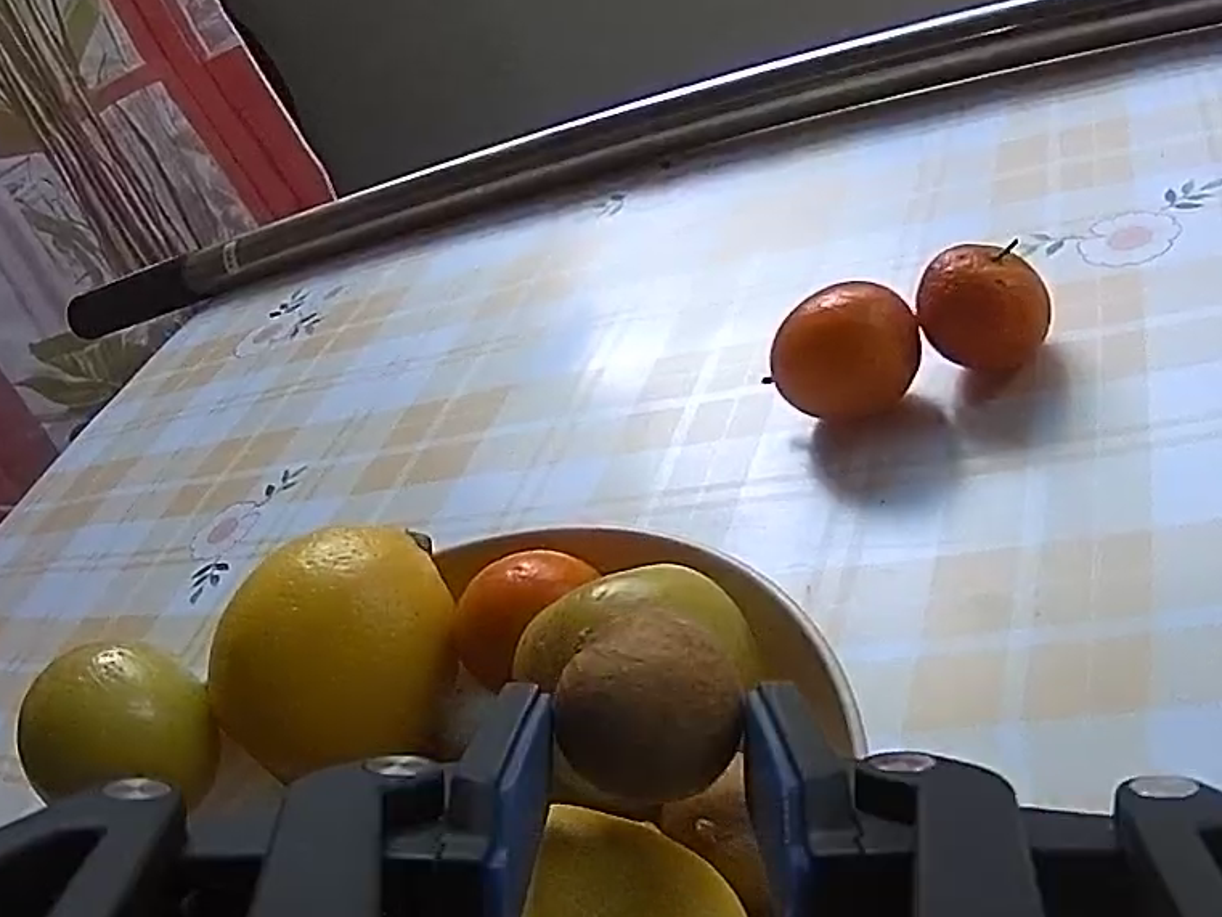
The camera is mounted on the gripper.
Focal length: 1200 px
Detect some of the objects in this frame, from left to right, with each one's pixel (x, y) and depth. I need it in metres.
1. yellow fruit: [95, 715]; 0.237 m
2. yellow fruit: [334, 648]; 0.245 m
3. yellow fruit: [556, 633]; 0.209 m

